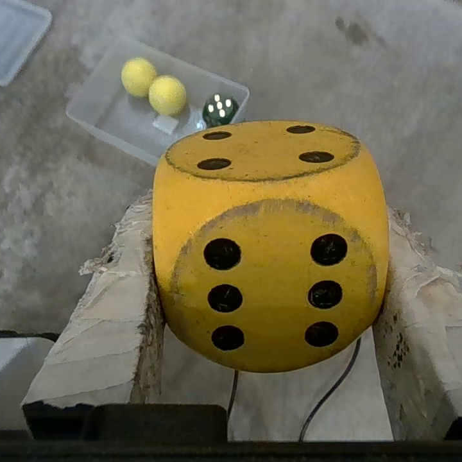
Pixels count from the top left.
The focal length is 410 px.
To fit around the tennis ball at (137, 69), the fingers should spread 0.061 meters.
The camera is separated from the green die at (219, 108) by 0.709 meters.
